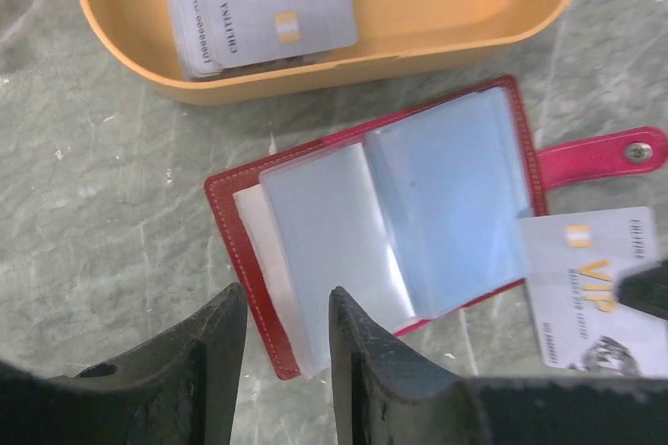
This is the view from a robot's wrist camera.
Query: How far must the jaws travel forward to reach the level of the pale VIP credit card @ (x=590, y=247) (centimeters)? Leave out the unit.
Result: 4.2
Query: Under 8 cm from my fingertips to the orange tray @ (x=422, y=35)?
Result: no
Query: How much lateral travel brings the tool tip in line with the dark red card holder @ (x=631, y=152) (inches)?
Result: right 6.1
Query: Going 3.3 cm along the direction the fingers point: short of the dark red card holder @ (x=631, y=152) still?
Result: yes
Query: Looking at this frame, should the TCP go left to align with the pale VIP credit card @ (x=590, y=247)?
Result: no
